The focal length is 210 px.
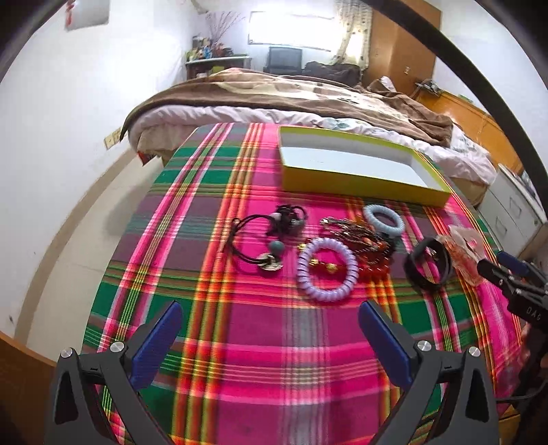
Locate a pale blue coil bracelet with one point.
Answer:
(383, 219)

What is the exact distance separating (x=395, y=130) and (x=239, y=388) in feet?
3.270

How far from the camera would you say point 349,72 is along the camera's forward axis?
5.871ft

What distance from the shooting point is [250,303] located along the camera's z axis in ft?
0.504

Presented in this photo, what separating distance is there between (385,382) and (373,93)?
2115 millimetres

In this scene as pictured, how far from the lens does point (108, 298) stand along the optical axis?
13.9cm

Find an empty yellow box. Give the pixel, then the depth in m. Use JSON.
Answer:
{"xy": [356, 162], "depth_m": 0.314}

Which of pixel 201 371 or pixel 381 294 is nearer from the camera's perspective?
pixel 201 371

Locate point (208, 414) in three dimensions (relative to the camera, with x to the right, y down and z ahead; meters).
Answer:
(-0.041, 0.112, 0.096)

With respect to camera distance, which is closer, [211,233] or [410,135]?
[211,233]

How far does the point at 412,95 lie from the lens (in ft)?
4.597

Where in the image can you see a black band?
[427,268]

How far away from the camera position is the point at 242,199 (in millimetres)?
233

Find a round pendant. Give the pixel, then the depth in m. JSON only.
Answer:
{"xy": [270, 265], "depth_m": 0.172}

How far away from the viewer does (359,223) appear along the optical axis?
205 mm

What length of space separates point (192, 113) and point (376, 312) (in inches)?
29.86

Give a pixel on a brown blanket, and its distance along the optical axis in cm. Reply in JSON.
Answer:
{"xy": [290, 92], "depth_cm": 88.9}

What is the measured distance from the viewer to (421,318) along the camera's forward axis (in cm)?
14.6

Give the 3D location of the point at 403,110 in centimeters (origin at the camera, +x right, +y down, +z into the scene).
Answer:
(102.1, -99.8, 115.9)

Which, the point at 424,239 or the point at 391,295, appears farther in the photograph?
the point at 424,239

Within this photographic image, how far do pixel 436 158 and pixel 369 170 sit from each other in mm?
678

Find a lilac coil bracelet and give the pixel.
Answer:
(326, 270)

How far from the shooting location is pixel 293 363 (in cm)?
12.5
